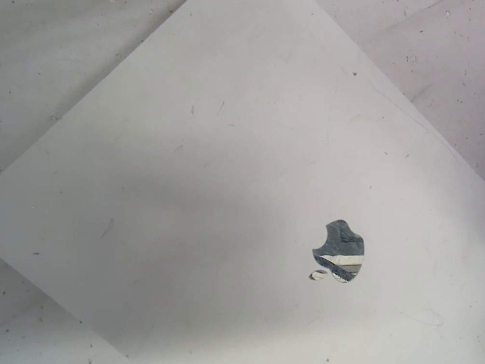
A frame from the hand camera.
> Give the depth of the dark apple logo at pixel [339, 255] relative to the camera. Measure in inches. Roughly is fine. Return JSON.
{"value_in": 7}
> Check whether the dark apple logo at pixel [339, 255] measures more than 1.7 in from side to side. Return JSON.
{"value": false}
